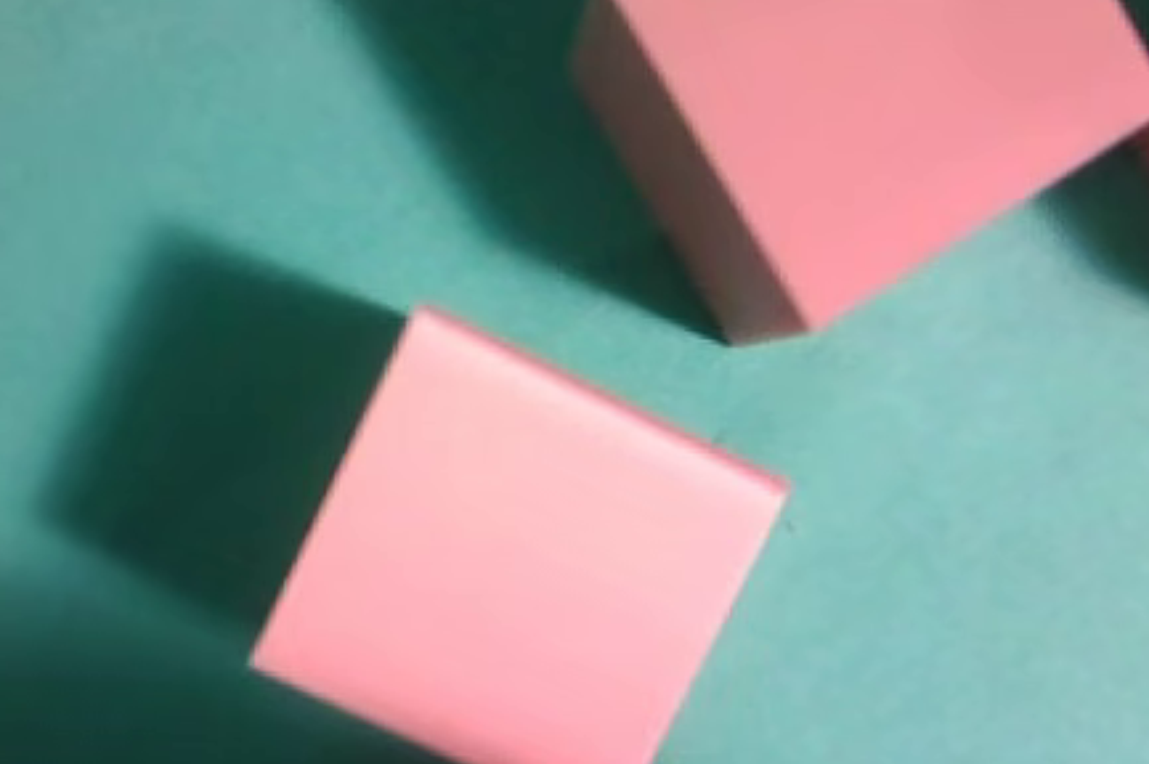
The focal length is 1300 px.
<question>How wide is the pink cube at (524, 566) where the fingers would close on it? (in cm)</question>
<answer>3.0</answer>
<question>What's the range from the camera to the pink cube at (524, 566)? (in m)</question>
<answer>0.095</answer>
